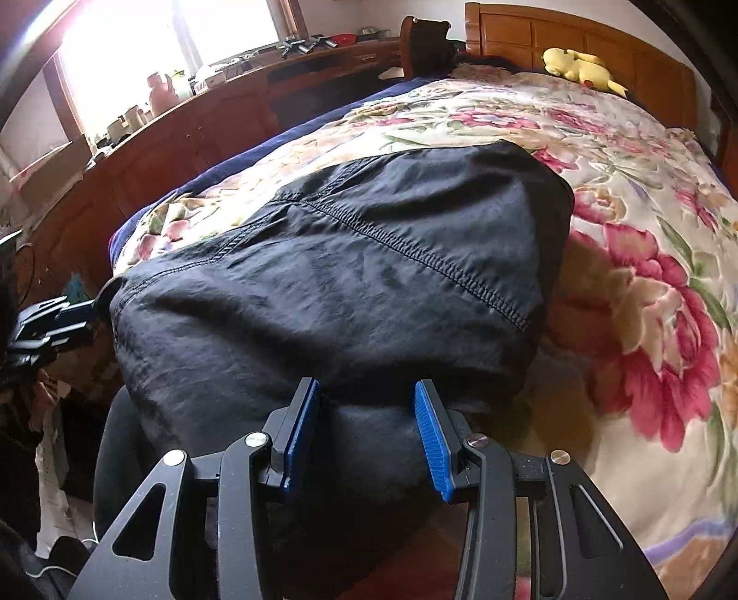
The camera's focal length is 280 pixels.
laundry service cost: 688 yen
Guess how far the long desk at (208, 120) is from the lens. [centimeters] Around 79 cm
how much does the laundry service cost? the laundry service costs 688 yen.
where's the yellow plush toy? it's on the bed, next to the wooden headboard.
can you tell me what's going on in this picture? a gripper with blue-padded jaws is in front of a dark piece of clothing held up over a flowery bed, with a wooden cabinet by a bright window and another gripper at the left edge.
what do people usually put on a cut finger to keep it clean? a bandage
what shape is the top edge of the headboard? it's gently curved, like a low arch.
